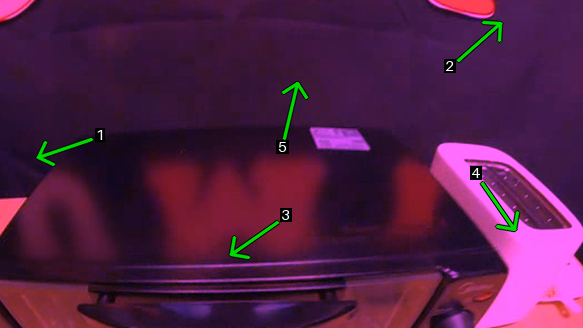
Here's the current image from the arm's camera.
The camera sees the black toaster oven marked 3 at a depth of 0.18 meters.
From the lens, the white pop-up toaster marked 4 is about 0.28 meters away.
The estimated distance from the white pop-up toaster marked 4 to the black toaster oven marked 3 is 0.26 meters.
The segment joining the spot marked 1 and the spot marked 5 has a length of 0.54 meters.
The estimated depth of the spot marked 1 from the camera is 0.63 meters.
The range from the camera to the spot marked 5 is 0.60 meters.
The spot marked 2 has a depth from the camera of 0.58 meters.
